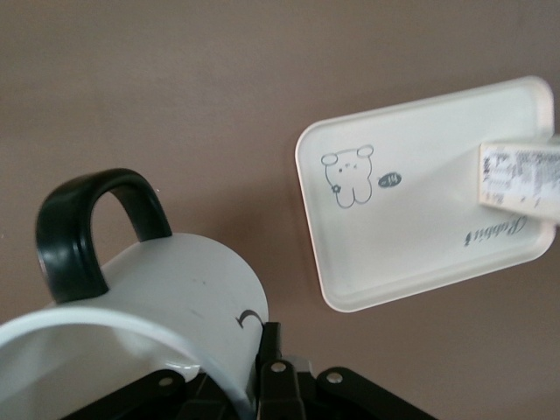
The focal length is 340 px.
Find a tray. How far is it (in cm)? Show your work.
Pixel: (399, 227)
Endpoints: (417, 100), (455, 281)
Apparent size = sqrt((455 - 417)**2 + (281 - 100)**2) = 185 px
Actual size ~ 22.3 cm
Distance from the camera = focal length * actual size / apparent size = 340 * 22.3 / 185 = 41.0 cm
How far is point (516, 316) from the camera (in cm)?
44.9
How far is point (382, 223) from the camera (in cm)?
38.9
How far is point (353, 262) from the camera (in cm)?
39.3
